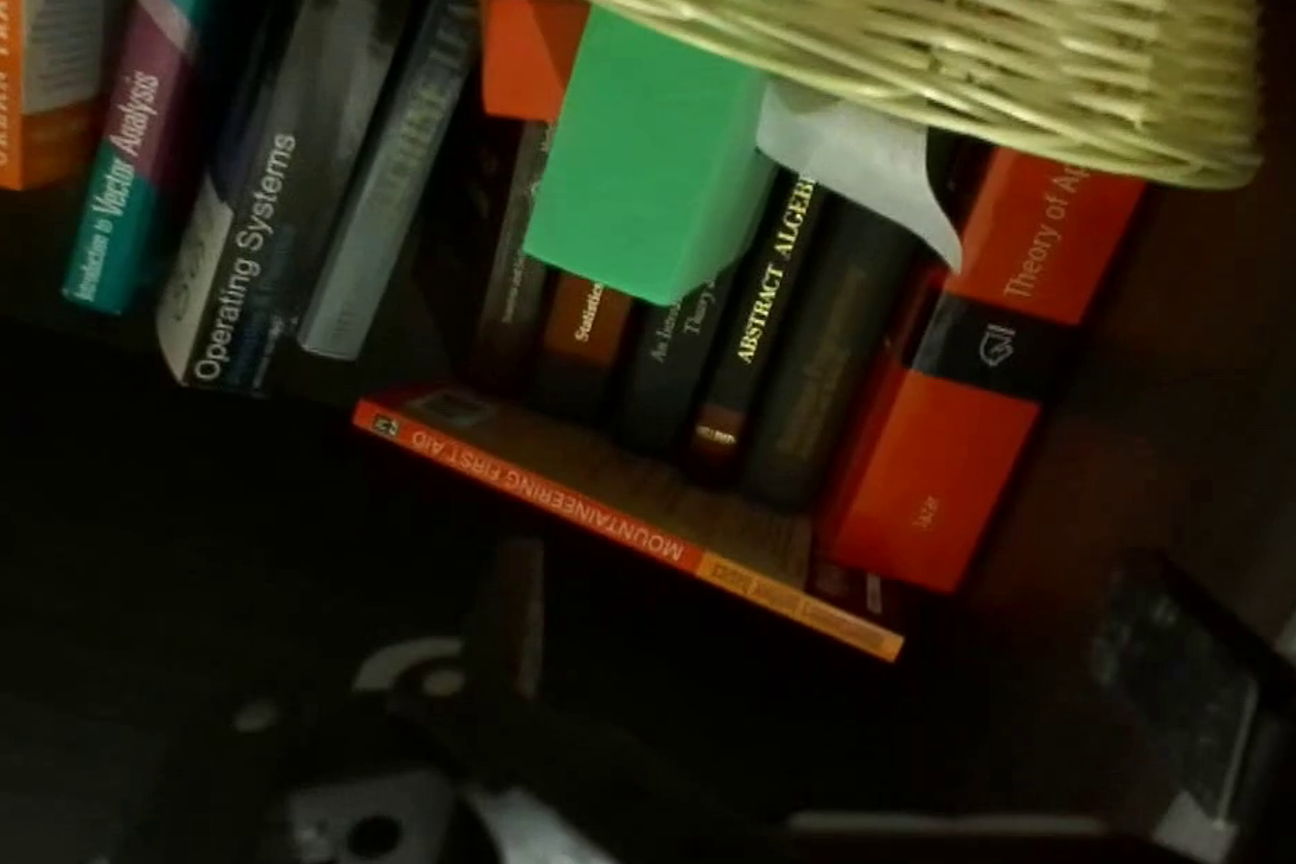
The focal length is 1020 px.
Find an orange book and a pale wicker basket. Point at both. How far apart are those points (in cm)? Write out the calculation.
Orange book: at (970, 359), depth: about 34.5 cm
Pale wicker basket: at (1075, 63), depth: about 18.8 cm
Difference in the image plane: about 5.0 cm
Depth difference = 34.5 - 18.8 = 15.7 cm
Distance = sqrt(difference in the image plane^2 + depth difference^2) = sqrt(5.0^2 + 15.7^2) = 16.5 cm
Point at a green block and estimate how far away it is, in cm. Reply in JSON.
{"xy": [654, 185], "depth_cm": 22.7}
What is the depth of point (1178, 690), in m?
0.14
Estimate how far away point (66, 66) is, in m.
0.35
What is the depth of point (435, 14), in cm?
33.9
